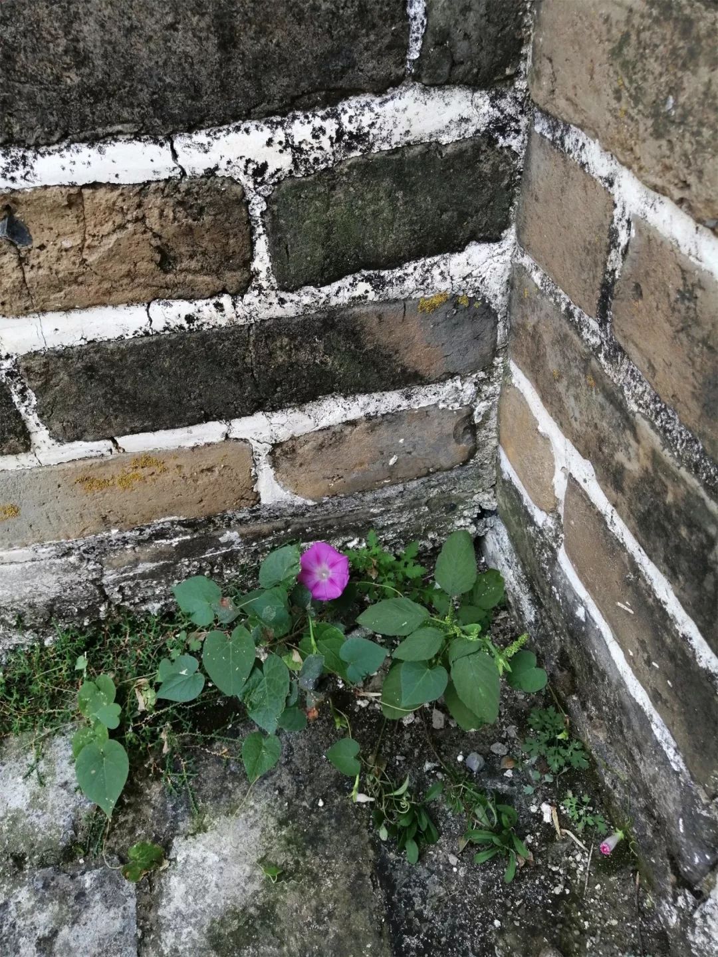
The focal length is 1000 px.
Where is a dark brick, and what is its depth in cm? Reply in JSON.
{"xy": [254, 364], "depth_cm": 79.1}
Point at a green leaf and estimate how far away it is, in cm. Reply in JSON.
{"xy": [102, 772], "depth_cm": 78.5}
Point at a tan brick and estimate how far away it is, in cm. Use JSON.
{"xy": [375, 451], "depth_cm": 87.8}
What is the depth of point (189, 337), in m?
0.76
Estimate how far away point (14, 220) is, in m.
0.69
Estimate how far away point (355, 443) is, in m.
0.87
